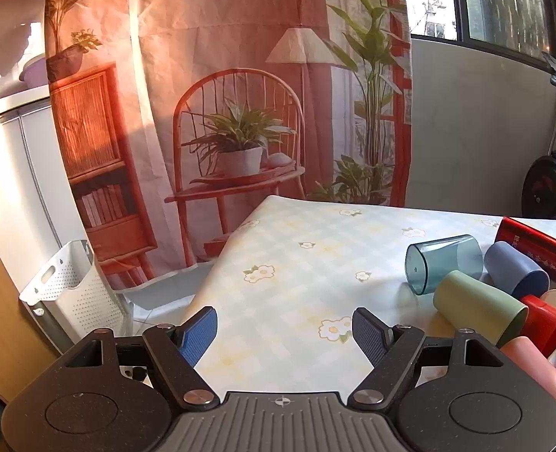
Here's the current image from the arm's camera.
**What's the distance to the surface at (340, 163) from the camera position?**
Approx. 953 mm.

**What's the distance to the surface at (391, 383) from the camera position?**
Approx. 61 mm.

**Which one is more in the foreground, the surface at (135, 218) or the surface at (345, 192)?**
The surface at (135, 218).

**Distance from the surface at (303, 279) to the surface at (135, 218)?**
Approx. 585 mm.

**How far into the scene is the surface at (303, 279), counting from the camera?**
Approx. 365 mm.

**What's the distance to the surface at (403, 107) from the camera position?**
Approx. 940 mm.

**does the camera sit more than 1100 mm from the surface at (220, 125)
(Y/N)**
N.

